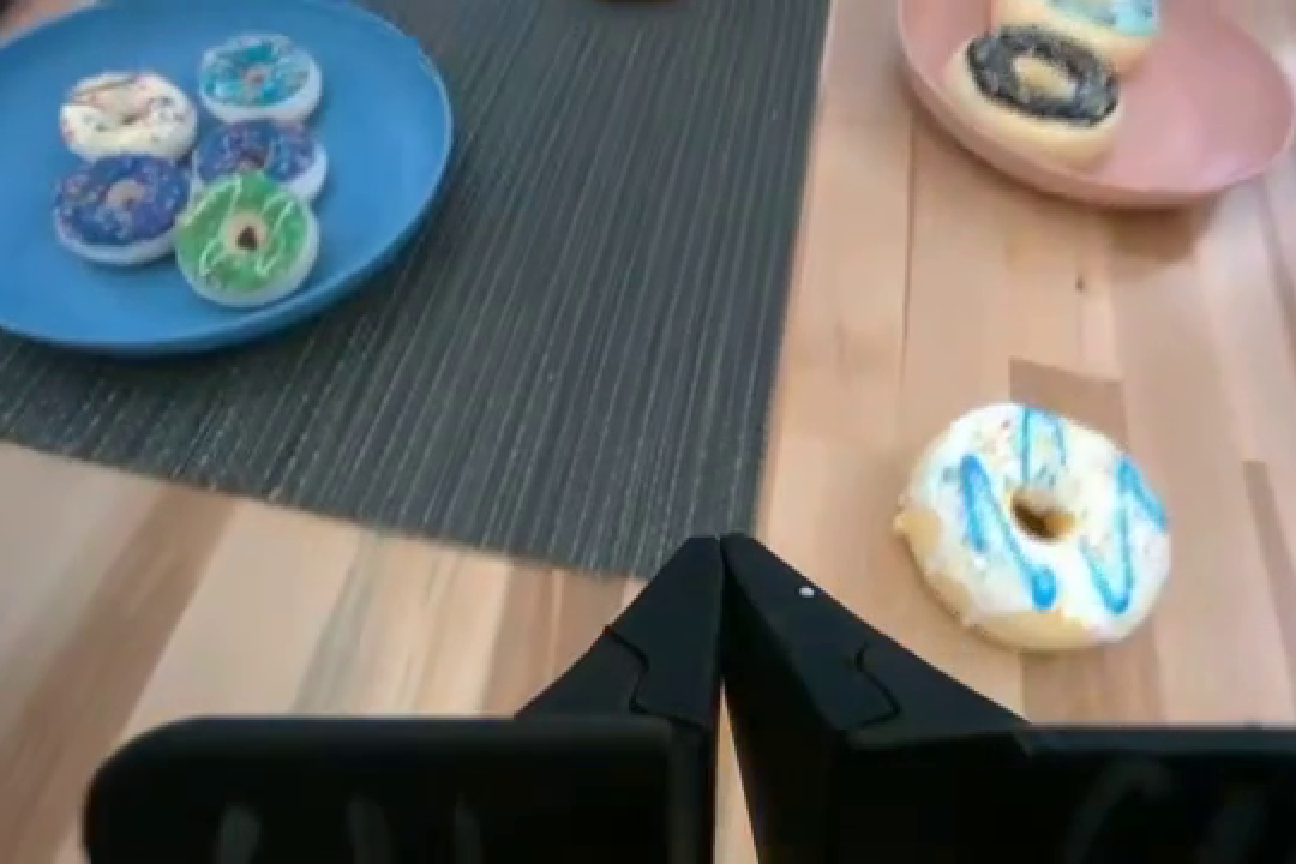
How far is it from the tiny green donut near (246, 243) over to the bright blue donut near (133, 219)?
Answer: Around 1.9 in
